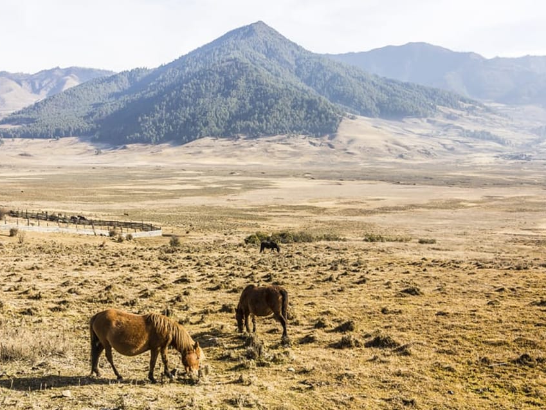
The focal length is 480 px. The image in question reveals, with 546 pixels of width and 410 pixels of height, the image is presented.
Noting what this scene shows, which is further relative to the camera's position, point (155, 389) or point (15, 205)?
point (15, 205)

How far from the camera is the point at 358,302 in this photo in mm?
19507

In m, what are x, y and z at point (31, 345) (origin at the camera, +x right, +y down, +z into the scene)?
(-5.87, 3.42, 11.65)

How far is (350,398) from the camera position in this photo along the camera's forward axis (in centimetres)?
1000

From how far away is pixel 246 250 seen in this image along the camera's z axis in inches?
1583

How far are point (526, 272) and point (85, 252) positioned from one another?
28296 millimetres

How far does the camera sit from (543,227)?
62416 mm

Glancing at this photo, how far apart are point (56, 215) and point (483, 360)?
192ft

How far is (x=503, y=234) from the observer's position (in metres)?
55.5

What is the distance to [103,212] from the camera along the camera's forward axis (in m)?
71.7

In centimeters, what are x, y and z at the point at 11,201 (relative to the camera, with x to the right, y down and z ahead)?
(-4266, -62, 7835)

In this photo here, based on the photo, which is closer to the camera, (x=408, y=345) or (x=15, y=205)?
(x=408, y=345)

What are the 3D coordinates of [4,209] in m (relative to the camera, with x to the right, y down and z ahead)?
(-34.72, 0.59, 62.08)

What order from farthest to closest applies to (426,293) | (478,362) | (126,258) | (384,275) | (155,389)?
1. (126,258)
2. (384,275)
3. (426,293)
4. (478,362)
5. (155,389)

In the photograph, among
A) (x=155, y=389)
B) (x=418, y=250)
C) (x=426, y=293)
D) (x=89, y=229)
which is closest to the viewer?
(x=155, y=389)

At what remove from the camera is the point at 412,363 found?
1219cm

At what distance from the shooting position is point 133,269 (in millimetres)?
27108

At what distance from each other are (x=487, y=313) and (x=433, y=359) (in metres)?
5.67

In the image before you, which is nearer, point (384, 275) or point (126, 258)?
point (384, 275)

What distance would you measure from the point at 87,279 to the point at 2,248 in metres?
13.8

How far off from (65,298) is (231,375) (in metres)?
10.1

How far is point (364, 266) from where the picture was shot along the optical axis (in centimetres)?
2975

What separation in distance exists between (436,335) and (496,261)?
21579 millimetres
